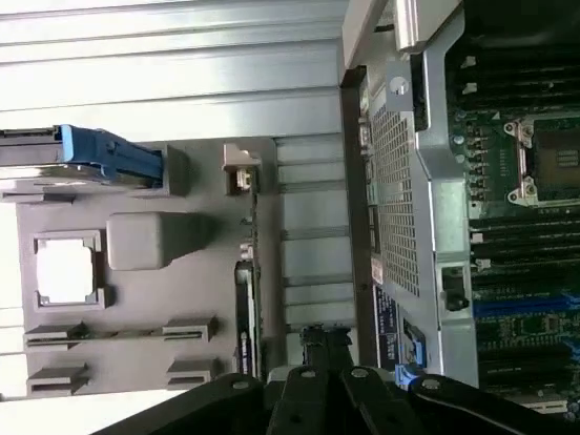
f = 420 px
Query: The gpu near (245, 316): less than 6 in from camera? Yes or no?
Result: no
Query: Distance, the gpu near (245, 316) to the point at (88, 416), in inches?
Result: 7.8 in
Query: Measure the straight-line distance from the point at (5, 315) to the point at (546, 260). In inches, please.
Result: 17.9 in
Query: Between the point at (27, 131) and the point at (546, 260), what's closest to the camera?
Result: the point at (27, 131)
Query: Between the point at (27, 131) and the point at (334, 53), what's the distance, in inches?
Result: 9.4 in
